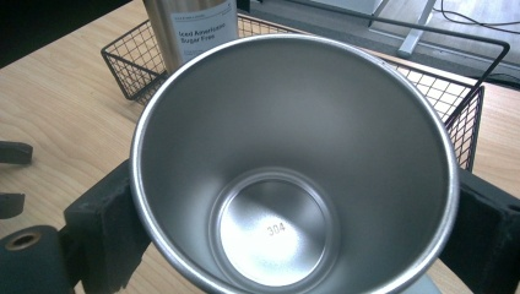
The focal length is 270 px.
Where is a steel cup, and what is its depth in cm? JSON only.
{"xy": [288, 165], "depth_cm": 11.6}
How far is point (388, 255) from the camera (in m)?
0.075
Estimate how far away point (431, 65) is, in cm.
145.1
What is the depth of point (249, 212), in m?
0.112
